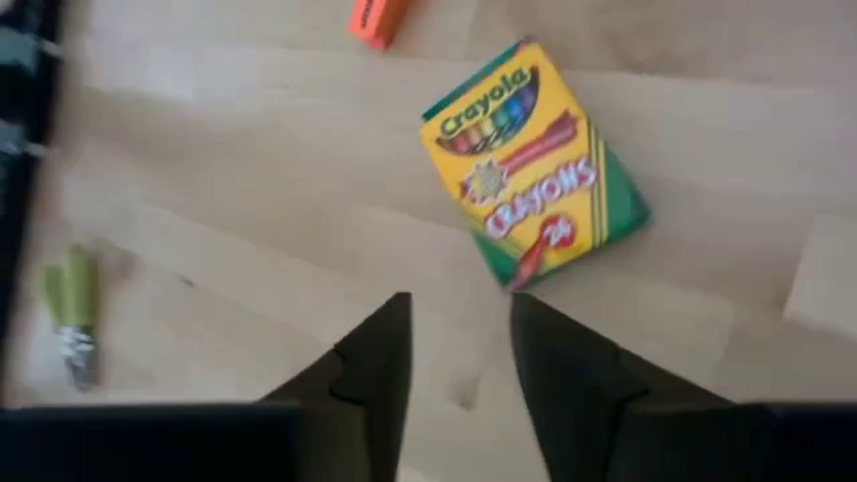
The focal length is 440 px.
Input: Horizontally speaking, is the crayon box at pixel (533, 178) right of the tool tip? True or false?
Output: true
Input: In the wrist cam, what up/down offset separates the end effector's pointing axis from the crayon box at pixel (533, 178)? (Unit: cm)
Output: up 1.2cm
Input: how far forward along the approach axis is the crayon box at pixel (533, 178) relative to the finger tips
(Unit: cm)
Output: 9.9cm
